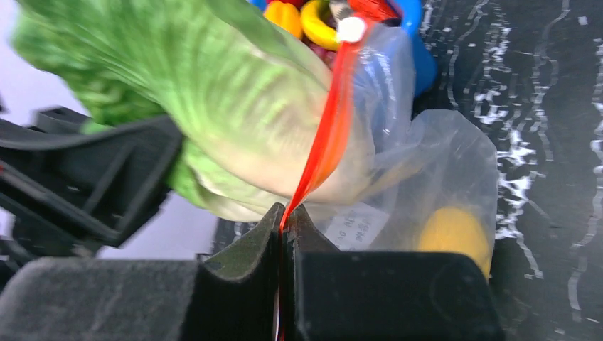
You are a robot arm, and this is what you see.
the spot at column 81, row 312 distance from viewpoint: 30 millimeters
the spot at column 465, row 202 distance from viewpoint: 320 millimeters
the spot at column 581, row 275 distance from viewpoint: 259 millimeters
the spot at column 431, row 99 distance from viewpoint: 402 millimeters
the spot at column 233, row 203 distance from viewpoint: 176 millimeters
